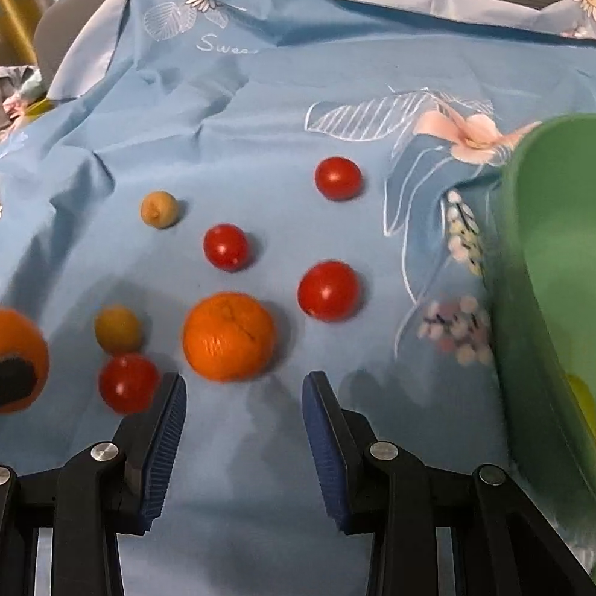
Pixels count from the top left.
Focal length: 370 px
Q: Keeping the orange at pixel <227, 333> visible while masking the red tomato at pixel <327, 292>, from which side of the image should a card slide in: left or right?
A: right
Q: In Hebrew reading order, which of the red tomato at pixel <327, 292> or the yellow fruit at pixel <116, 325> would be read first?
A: the red tomato
